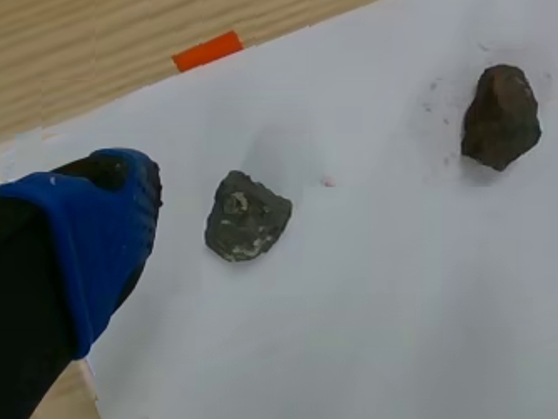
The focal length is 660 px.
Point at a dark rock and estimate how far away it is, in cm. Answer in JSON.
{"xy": [500, 131], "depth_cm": 17.9}
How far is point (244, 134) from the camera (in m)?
0.19
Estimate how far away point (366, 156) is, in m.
0.20
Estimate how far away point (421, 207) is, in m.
0.20
